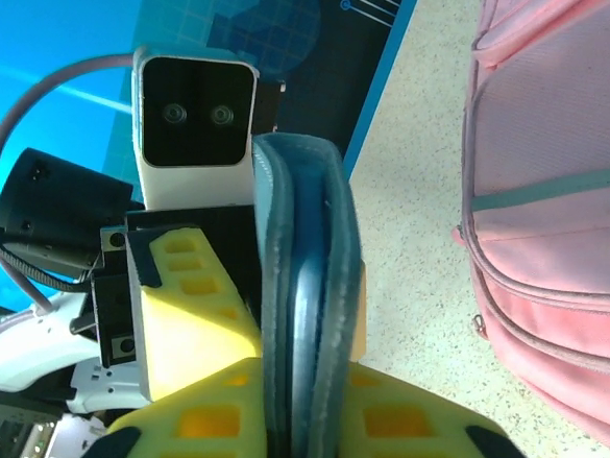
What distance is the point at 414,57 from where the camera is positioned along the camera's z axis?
0.628m

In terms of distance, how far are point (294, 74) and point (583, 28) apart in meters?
0.574

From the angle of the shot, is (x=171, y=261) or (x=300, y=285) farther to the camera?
(x=171, y=261)

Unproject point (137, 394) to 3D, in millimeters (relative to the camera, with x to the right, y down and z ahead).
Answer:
(-185, 183, 442)

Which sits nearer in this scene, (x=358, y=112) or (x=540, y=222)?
(x=540, y=222)

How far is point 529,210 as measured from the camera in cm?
21.6

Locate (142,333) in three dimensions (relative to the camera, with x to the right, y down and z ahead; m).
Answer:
(-0.048, 0.031, 0.120)

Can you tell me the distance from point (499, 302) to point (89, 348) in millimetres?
304

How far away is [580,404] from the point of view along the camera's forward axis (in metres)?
0.204

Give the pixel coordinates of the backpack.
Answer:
(556,184)

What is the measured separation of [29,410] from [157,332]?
1.293 feet

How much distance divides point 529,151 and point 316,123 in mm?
579

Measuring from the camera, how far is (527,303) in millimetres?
223

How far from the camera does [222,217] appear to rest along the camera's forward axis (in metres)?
0.171

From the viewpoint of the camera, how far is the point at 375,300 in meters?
0.557

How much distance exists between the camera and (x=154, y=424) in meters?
0.063

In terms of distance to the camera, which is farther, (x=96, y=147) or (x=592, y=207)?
(x=96, y=147)

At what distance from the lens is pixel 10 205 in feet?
0.661

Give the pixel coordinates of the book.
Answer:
(310,258)
